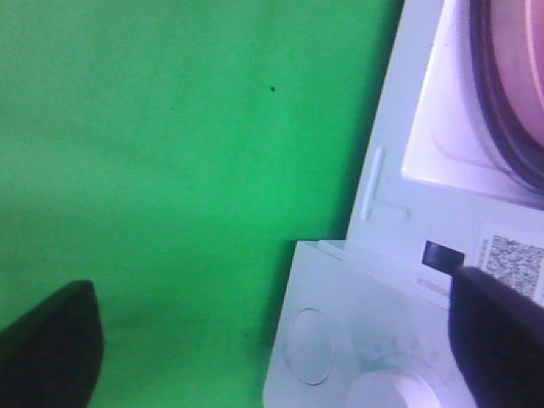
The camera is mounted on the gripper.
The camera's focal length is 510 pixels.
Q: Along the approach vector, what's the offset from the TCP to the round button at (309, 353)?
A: About 0.083 metres.
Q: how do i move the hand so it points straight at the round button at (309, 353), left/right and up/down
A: Right 0.020 metres, down 0.082 metres.
